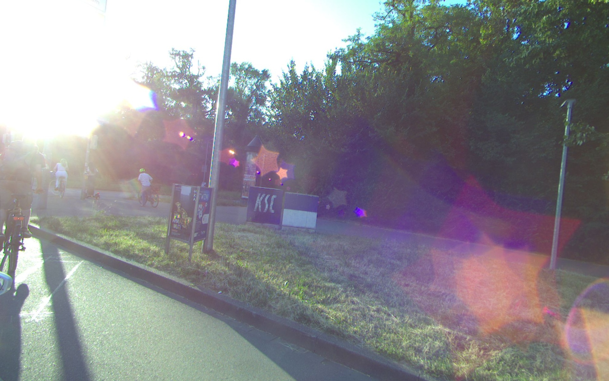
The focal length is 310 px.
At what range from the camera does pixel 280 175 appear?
6534 cm

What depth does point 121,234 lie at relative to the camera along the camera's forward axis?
700 centimetres

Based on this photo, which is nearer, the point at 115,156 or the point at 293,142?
the point at 293,142

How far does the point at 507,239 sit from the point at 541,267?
510 cm

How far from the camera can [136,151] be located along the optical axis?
133 feet

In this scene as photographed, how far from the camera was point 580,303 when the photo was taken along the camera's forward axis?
5.26 m

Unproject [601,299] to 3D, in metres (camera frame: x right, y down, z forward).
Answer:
(5.26, 1.72, 5.56)

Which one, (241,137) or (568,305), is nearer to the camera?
(568,305)

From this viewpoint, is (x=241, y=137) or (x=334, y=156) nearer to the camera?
(x=334, y=156)

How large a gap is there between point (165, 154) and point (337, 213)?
32.1 m

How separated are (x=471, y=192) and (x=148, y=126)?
125 feet

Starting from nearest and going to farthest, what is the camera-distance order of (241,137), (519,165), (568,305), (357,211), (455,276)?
(568,305), (455,276), (519,165), (357,211), (241,137)

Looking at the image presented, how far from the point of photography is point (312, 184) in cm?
1845

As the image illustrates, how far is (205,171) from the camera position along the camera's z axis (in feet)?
148

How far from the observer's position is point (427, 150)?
1523cm

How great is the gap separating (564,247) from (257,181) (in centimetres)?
1833

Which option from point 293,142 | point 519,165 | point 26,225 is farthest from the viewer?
point 293,142

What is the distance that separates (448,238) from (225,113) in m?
12.8

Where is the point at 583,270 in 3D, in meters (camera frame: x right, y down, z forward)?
(8.67, 2.16, 9.78)

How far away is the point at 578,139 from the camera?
236 inches

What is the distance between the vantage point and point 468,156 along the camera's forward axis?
14.7m

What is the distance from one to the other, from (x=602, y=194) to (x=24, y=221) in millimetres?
16582

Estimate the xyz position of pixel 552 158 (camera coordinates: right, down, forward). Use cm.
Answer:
(904, -141, 1148)
